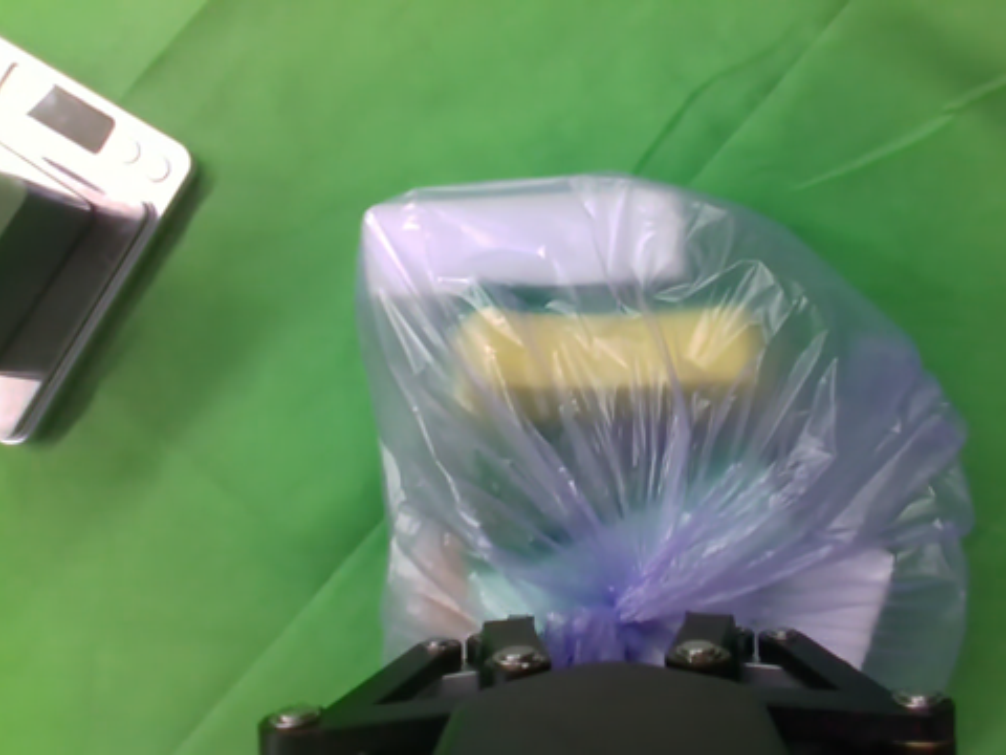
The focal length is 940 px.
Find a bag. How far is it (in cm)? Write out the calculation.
Position in the image: (671, 428)
Opposite edges: (376, 406), (961, 446)
Span in pixels = √((961 − 376)² + (446 − 406)²) = 586 px
Actual span ≈ 18.3 cm
Distance = focal length × actual span ÷ span in pixels = 940 × 18.3 ÷ 586 = 29.4 cm
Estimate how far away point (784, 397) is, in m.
0.26
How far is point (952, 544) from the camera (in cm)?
30.7
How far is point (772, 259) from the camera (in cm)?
26.3
